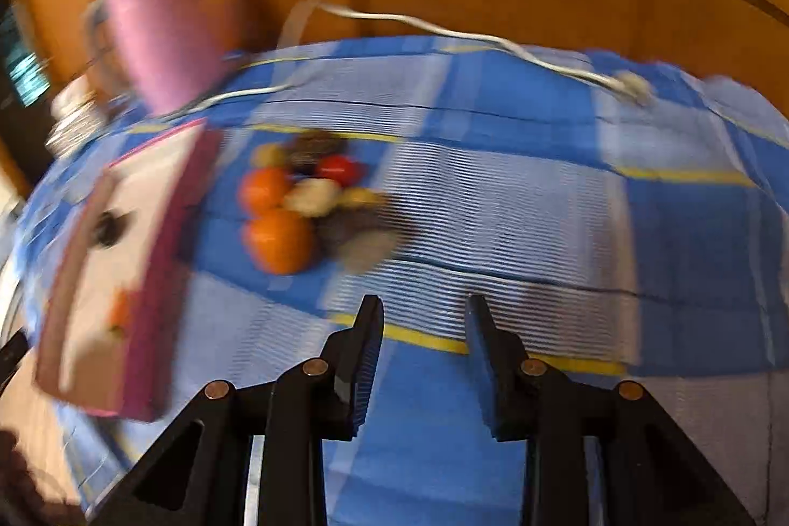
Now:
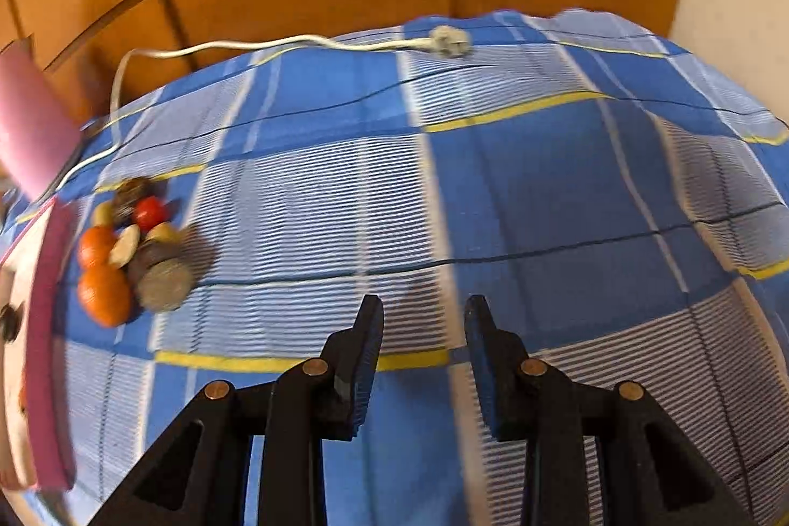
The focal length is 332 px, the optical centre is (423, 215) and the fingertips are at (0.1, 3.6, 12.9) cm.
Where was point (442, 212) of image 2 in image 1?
[627, 249]
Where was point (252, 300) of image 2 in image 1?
[457, 286]
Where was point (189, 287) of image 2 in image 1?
[384, 256]
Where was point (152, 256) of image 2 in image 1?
[364, 219]
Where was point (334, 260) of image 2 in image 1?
[537, 267]
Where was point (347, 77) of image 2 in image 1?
[545, 95]
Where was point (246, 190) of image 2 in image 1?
[450, 178]
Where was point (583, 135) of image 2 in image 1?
[733, 213]
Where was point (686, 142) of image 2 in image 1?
out of view
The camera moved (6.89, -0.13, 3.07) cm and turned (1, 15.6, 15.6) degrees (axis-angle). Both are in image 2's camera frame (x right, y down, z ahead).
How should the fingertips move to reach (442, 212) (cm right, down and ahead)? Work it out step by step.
Match in image 1: (627, 249)
Lens distortion: too large to triangulate
Estimated depth ≈ 18.2 cm
Right of the camera = (x - centre x) × depth / focal length = (442 - 423) × 18.2 / 332 = 1.0 cm
Down from the camera = (y - centre y) × depth / focal length = (212 - 215) × 18.2 / 332 = -0.2 cm
Offset = (right, down, depth) - fingertips = (1.0, -0.2, 18.2) - (0.1, 3.6, 12.9) = (0.9, -3.8, 5.3) cm
Is that point where the fingertips would close? no
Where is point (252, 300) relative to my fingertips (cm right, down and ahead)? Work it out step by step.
Match in image 1: (457, 286)
Lens distortion: too large to triangulate
Estimated depth ≈ 15.3 cm
Right of the camera ≈ -9.0 cm
Down from the camera ≈ 4.5 cm
Offset = (right, down, depth) - fingertips = (-9.0, 4.5, 15.3) - (0.1, 3.6, 12.9) = (-9.1, 0.9, 2.4) cm
Is that point where the fingertips would close? no
